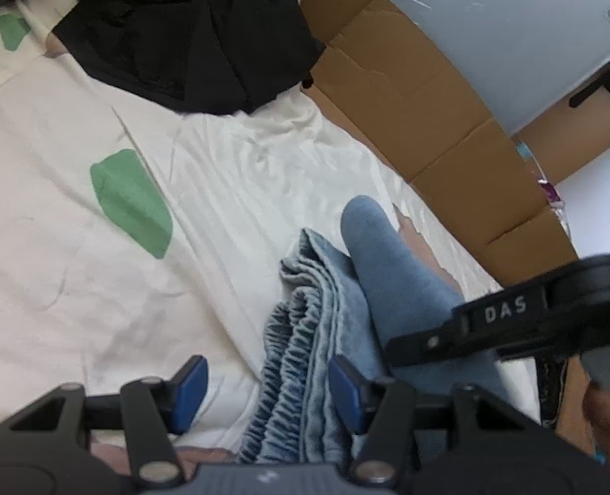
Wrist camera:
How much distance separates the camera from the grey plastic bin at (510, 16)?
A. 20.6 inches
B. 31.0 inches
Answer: A.
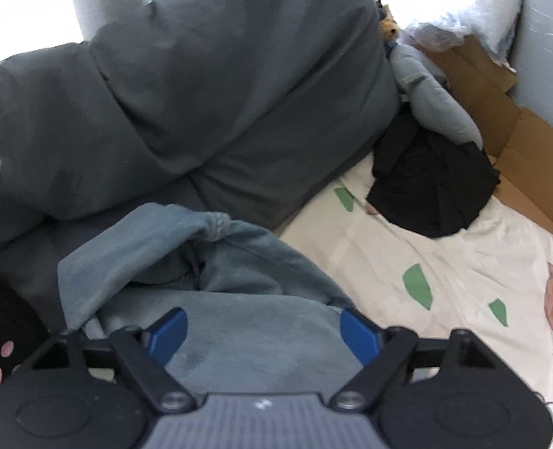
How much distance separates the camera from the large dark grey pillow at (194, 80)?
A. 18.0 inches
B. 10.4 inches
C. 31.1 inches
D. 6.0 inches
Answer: B.
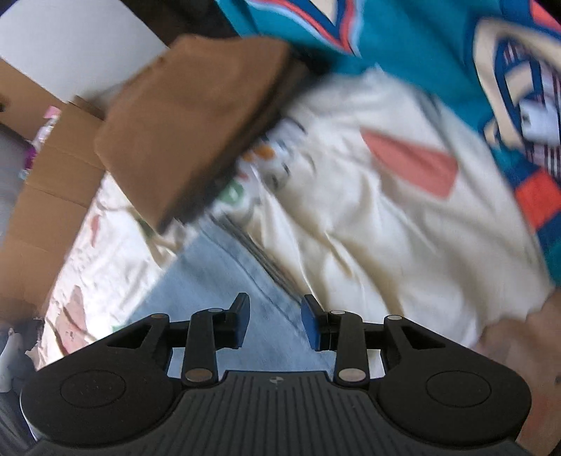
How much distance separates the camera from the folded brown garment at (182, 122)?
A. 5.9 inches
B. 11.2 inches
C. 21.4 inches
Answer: B.
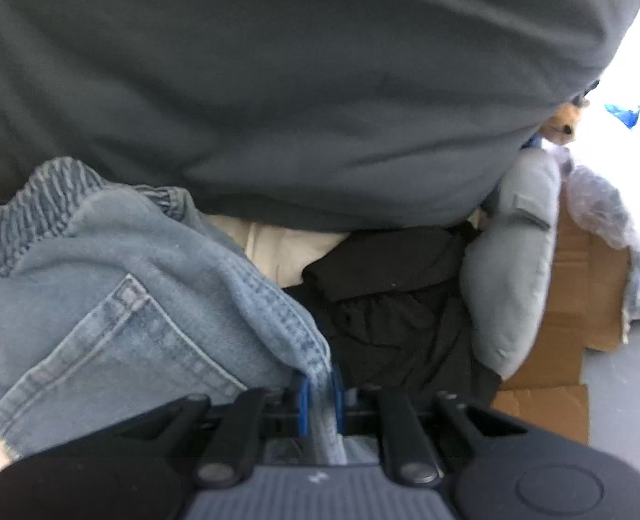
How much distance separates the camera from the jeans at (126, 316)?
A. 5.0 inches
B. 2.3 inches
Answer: A.
